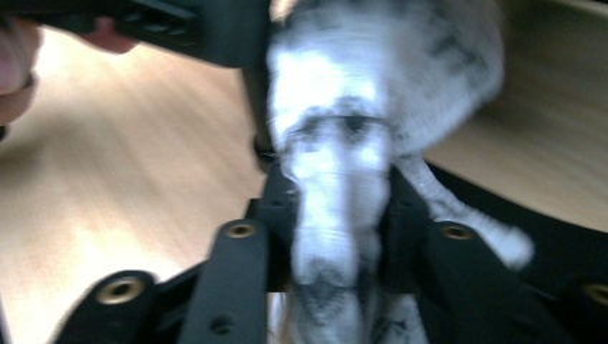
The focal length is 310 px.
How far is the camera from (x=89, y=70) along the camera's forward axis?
0.665 ft

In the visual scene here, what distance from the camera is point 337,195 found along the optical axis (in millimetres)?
72

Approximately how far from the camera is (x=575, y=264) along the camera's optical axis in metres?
0.095

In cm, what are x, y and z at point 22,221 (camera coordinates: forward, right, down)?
(14.1, -12.8, 2.2)

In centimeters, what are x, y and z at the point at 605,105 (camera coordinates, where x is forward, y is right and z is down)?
(15.2, 14.8, -3.3)

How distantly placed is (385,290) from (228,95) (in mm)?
140

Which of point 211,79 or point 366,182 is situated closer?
point 366,182

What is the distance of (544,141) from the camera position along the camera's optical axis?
0.143 meters

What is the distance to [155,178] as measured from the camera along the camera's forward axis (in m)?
0.148

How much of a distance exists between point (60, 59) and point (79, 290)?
6.83 inches

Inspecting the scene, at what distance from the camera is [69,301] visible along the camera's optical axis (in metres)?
0.119

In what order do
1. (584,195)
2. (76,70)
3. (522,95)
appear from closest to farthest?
(584,195) → (522,95) → (76,70)

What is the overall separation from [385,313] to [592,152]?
13.1 cm

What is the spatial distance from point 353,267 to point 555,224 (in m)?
0.091

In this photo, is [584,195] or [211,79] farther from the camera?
[211,79]

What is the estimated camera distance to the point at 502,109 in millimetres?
155

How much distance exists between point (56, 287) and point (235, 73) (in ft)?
0.447

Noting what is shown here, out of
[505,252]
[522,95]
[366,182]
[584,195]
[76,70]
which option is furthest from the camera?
[76,70]

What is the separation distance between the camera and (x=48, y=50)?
0.725 feet

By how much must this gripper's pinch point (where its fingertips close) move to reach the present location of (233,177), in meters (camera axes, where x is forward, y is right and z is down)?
(0.033, -0.041, -0.006)

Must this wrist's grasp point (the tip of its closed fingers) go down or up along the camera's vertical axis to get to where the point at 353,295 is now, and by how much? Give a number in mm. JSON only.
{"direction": "down", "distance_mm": 19}

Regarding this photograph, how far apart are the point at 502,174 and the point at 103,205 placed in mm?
179

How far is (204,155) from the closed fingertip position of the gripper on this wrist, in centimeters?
7.3

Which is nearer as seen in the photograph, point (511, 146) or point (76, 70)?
point (511, 146)

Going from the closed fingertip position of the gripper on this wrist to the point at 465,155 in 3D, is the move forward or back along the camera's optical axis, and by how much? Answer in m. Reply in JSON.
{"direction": "forward", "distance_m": 0.029}

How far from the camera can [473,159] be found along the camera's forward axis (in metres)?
0.140

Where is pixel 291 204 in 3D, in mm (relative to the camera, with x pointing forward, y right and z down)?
(77, -3, 8)
